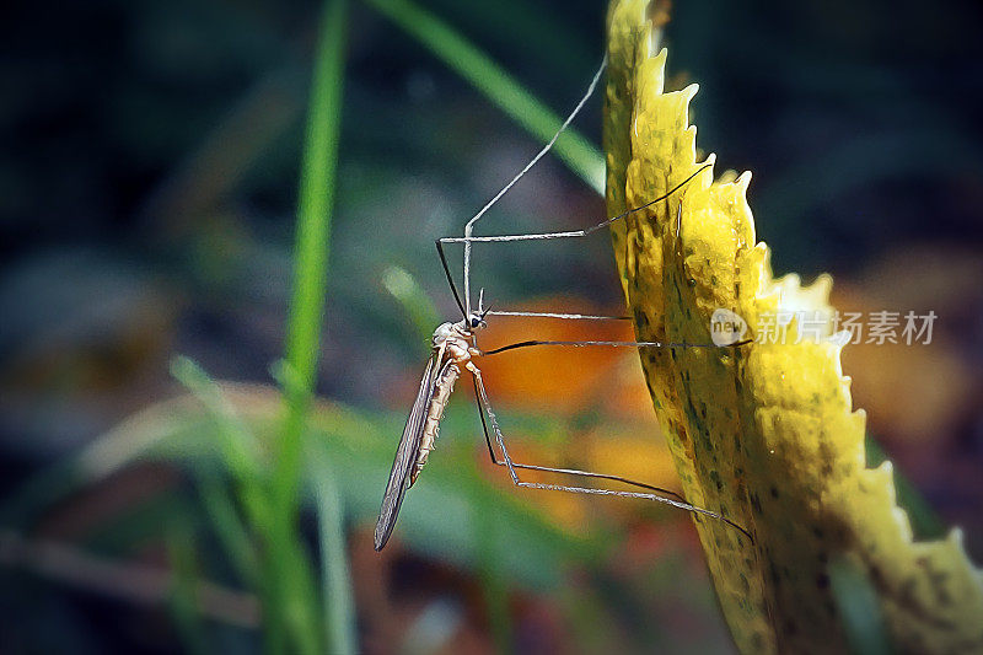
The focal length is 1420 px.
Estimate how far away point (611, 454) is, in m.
0.13
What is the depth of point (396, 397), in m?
0.16
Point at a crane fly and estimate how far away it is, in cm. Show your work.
Position in the image: (467, 349)
Endpoints: (379, 548), (603, 62)
Size in the image = √((603 − 379)² + (548 − 62)²) = 535 px
Actual size ≈ 4.3 cm
Distance from the camera = focal length × actual size / size in the image = 1420 × 4.3 / 535 = 11.4 cm
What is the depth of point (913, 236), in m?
0.15
